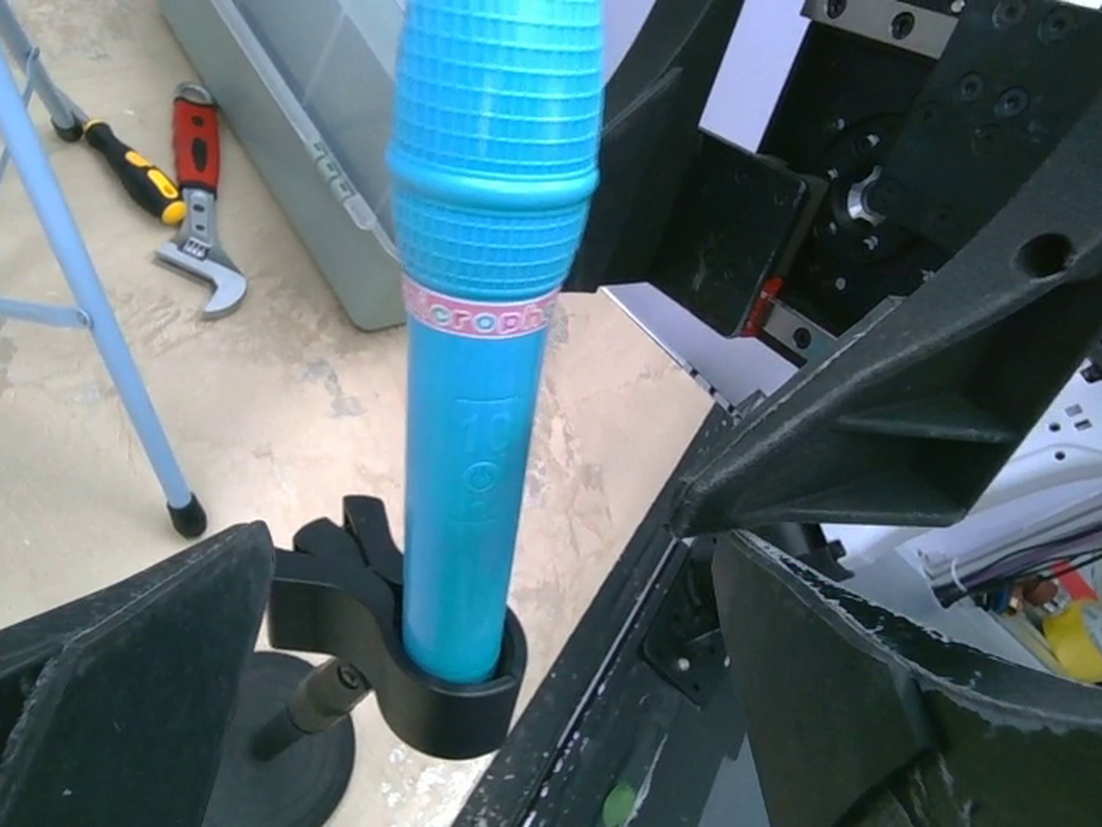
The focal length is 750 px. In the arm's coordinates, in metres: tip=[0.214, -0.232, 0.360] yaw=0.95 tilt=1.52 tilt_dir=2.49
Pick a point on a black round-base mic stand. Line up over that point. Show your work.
Black round-base mic stand: at (333, 612)
Where the gripper would land: (201, 825)
Error right in the image ≈ -0.002 m
Error up in the image ≈ 0.029 m
Image right, in the arm's axes = (cos(yaw), sin(yaw)) = (cos(0.95), sin(0.95)) = (0.582, 0.813)
Image up, in the arm's axes = (-sin(yaw), cos(yaw)) = (-0.813, 0.582)
Move = error right × image right + error up × image up = -0.002 × (0.582, 0.813) + 0.029 × (-0.813, 0.582) = (-0.025, 0.015) m
Target = tip + move = (0.214, -0.232) + (-0.025, 0.015) = (0.189, -0.217) m
Distance to move = √((-0.025)² + 0.015²) = 0.029 m
Already lined up (within 0.02 m)? 0.029 ≥ 0.02, so no
